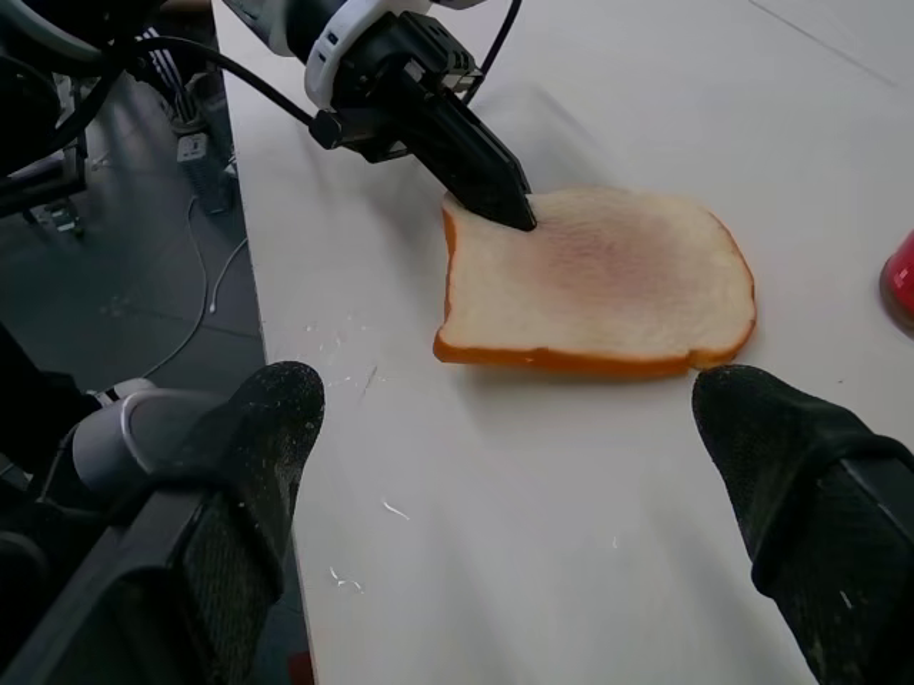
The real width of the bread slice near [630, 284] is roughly 14 cm.
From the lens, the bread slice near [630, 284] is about 26 cm away.
